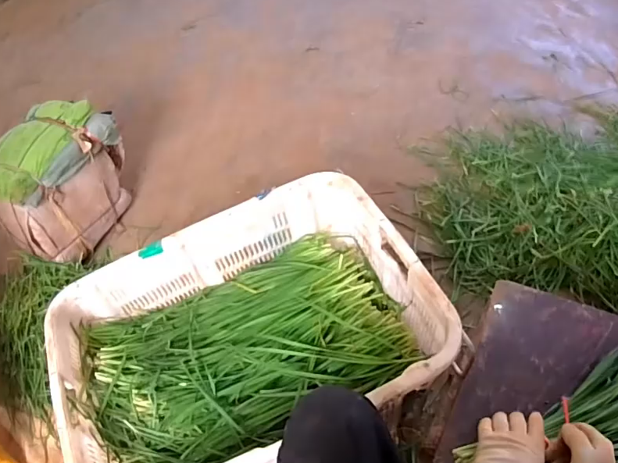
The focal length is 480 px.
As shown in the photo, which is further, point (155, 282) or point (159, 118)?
point (159, 118)

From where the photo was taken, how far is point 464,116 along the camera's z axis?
1.546m

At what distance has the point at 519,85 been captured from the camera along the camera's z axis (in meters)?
1.633

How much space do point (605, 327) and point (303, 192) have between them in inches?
24.97

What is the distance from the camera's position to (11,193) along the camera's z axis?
1163 mm

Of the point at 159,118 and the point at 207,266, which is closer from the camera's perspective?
the point at 207,266

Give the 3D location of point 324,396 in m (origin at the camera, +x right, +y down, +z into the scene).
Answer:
(0.015, 0.191, 0.533)

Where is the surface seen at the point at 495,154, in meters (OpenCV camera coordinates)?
(0.566, -0.239, 1.377)

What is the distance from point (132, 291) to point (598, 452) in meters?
0.855

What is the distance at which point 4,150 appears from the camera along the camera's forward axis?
1.184 m

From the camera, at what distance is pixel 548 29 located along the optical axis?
1.903 meters

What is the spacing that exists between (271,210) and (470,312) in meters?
0.536

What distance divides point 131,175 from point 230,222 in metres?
0.860

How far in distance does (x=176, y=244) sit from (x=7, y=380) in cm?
75.4

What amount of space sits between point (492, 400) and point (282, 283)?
47.3 cm

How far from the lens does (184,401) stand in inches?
31.12

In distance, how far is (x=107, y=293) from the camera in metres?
0.904

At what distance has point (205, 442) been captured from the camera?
754mm

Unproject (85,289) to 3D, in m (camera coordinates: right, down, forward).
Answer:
(-0.451, 0.111, 0.884)

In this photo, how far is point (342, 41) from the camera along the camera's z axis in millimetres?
1944
